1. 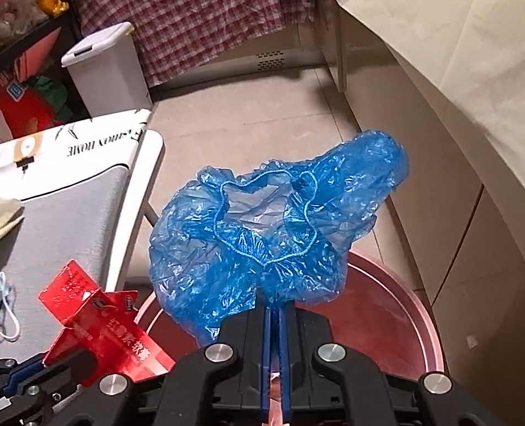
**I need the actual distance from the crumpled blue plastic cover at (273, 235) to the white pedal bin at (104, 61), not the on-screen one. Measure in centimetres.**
About 97.4 centimetres.

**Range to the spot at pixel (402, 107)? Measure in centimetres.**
About 41.2 centimetres.

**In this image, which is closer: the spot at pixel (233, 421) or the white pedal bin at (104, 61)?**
The spot at pixel (233, 421).

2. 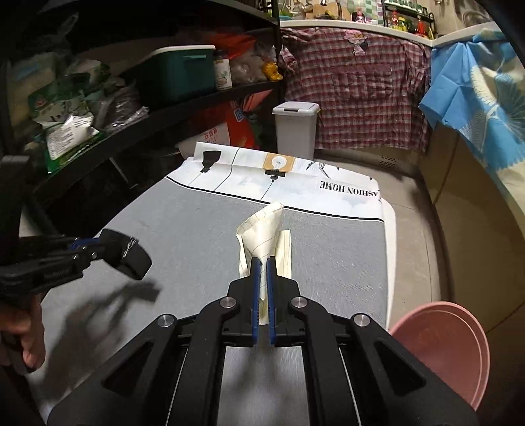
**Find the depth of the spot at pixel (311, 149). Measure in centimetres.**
About 97.3 centimetres.

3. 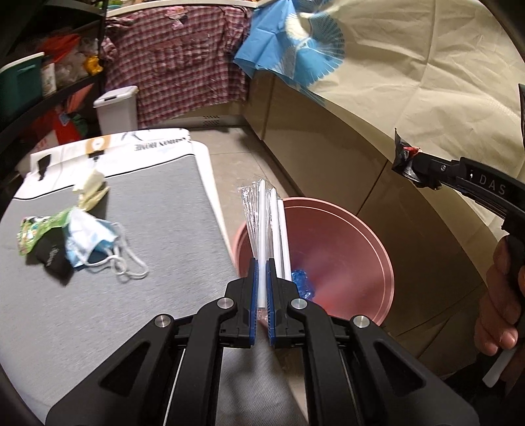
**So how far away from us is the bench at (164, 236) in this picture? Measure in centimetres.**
About 20.4 centimetres.

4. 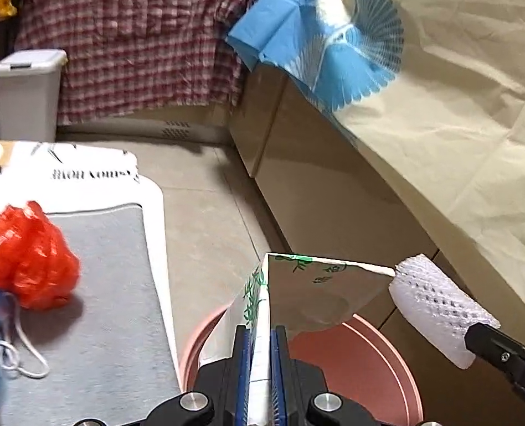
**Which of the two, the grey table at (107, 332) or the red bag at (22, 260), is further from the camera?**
The grey table.

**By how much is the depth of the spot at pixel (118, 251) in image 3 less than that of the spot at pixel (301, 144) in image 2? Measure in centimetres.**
74.7 centimetres.

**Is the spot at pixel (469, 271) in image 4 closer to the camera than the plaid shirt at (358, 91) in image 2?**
Yes.

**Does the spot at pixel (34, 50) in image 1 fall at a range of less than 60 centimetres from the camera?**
No.

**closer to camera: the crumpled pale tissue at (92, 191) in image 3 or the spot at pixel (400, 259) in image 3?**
The crumpled pale tissue at (92, 191) in image 3.

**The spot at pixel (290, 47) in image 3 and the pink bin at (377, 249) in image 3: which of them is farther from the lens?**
The spot at pixel (290, 47) in image 3.

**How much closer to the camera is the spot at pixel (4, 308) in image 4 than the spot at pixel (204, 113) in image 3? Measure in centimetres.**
88.1 centimetres.

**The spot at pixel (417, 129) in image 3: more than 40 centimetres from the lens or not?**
No.

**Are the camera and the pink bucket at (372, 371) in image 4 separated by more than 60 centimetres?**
No.

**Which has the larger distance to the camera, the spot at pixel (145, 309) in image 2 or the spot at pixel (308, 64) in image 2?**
The spot at pixel (308, 64) in image 2.

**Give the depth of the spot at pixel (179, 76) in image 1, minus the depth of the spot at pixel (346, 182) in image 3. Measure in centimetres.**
70.5 centimetres.

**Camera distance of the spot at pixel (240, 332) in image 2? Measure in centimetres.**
About 6.6 centimetres.

